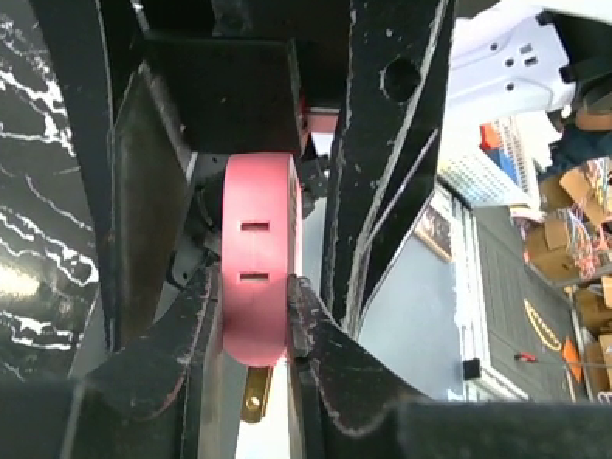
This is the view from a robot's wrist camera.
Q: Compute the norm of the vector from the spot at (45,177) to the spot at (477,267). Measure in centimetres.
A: 75.6 cm
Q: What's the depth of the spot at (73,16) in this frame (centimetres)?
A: 13.7 cm
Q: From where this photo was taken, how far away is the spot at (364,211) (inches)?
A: 5.4 in
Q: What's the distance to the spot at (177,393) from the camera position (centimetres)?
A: 7.5 cm
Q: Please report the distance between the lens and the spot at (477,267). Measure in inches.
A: 40.6 in
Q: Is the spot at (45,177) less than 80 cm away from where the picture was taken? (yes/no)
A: yes
